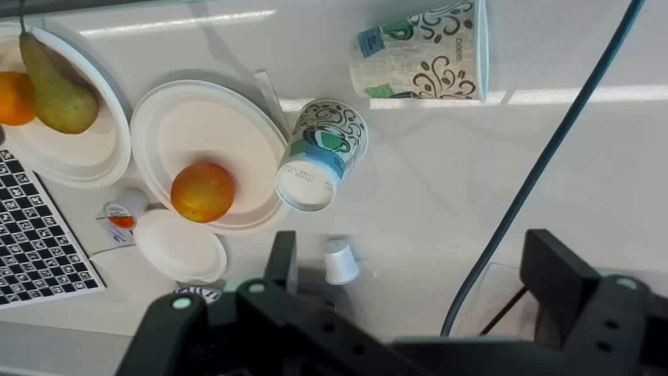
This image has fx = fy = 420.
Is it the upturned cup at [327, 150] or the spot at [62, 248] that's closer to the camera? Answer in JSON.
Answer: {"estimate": "upturned cup at [327, 150]"}
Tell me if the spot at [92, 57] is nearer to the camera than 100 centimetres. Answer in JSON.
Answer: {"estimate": true}
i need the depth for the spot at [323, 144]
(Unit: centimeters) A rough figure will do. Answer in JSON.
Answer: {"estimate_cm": 41}
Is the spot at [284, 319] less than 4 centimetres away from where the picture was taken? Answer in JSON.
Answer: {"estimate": false}
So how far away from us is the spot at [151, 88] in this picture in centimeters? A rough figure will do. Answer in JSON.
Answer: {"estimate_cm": 52}
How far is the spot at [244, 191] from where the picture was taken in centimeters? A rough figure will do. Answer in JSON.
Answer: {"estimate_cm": 58}
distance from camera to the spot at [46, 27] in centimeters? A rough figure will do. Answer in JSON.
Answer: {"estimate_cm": 50}
